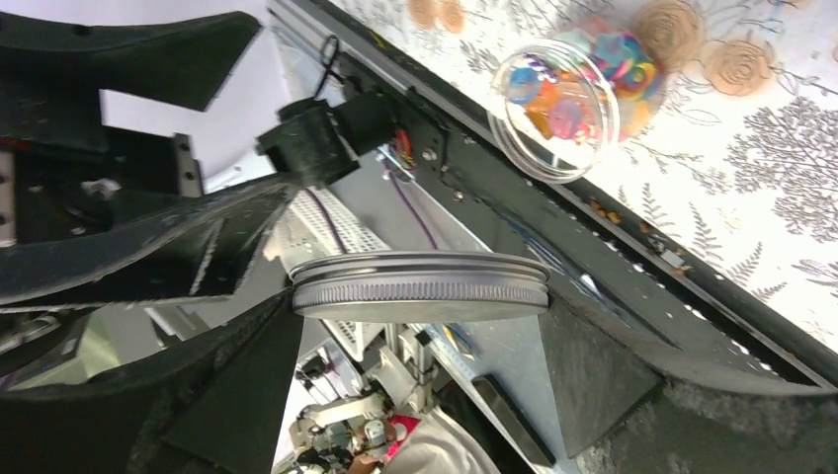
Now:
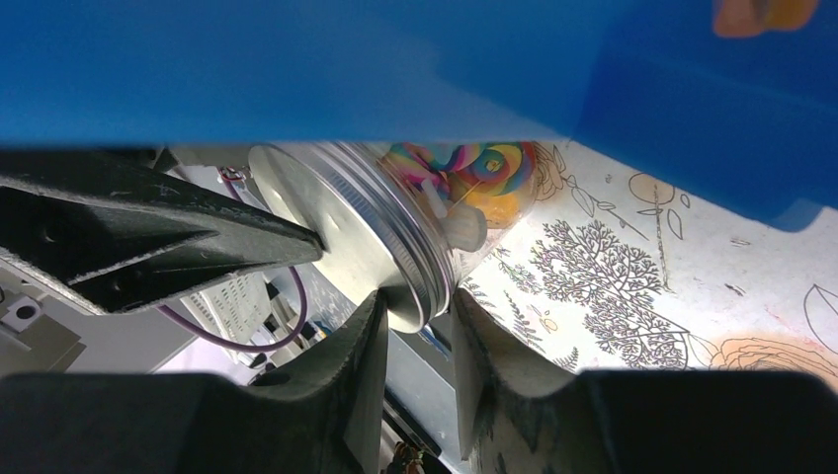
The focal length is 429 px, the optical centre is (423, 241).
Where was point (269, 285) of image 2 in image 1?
hidden
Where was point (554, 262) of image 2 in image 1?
[750, 152]
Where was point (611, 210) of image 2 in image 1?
[814, 83]
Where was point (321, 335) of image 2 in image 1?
[437, 343]
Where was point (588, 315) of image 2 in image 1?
[779, 198]
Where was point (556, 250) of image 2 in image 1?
[754, 139]
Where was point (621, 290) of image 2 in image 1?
[816, 159]
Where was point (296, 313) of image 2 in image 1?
[411, 325]
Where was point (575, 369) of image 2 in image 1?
[754, 272]
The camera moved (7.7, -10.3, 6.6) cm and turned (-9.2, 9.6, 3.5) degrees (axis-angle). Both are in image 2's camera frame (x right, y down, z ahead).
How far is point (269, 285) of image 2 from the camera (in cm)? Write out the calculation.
In image 1: hidden, so can't triangulate
Depth by eye ≈ 76.7 cm
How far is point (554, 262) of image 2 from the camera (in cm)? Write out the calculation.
In image 1: (750, 152)
Lens distortion: small
Corrected for the turn = (750, 152) rotated by (9.2, -9.6, -3.5) degrees = (653, 73)
Shift in y = 73 - 262 = -189 px
Pixels from centre = 73 - 241 = -168 px
Depth = (focal length · move down - pixels from centre · move ahead) / shift = (429 · (-10.3) - (-168) · 6.6) / (-189) = (-4418.7 - (-1108.8)) / (-189) = -3309.9 / (-189) = 17.5 cm
